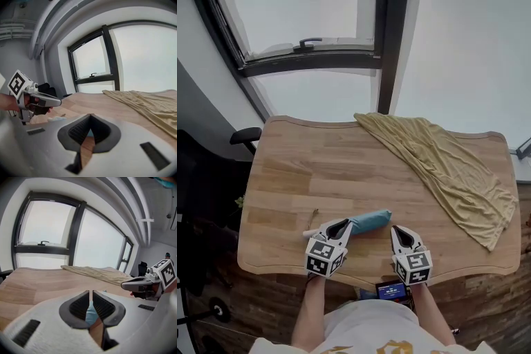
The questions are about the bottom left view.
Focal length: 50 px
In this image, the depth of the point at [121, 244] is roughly 61.1 inches.
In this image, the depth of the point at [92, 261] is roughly 45.9 inches.
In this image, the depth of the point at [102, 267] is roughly 55.2 inches.
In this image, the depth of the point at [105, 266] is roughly 57.7 inches.
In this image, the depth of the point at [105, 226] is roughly 39.1 inches.
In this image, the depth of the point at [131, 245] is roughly 73.0 inches.
